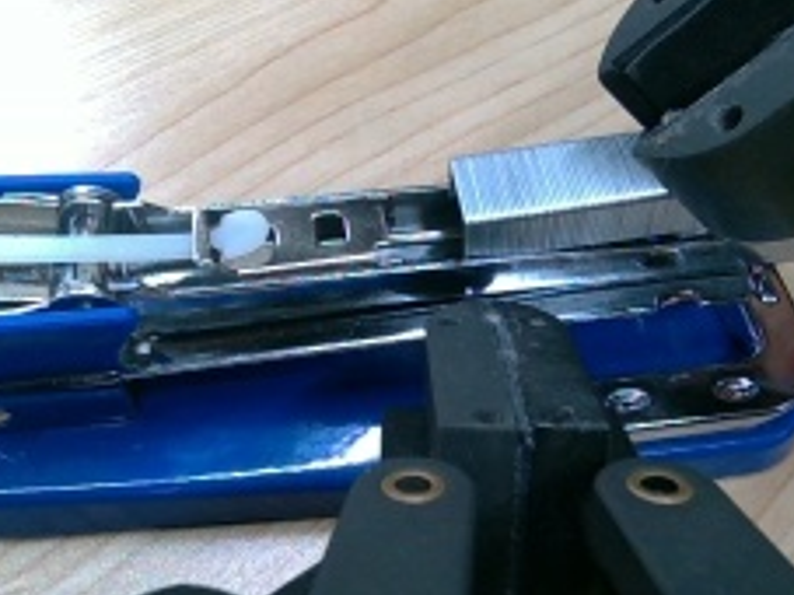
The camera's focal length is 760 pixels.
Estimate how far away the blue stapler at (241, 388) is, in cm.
10.4
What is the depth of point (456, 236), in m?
0.105
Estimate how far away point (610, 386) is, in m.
0.111
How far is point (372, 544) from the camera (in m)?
0.060
